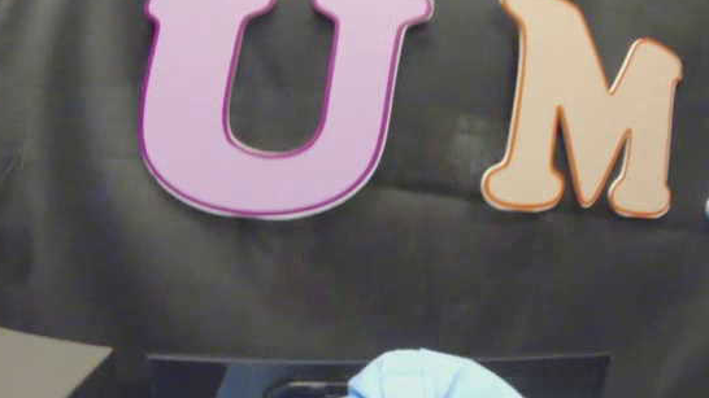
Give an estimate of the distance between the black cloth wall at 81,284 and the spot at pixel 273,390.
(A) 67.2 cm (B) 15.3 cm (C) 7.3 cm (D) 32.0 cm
D
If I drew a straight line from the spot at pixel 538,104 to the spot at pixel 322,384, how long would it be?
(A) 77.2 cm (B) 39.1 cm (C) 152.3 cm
B
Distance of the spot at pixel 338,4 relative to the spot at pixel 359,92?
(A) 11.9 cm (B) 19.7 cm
A
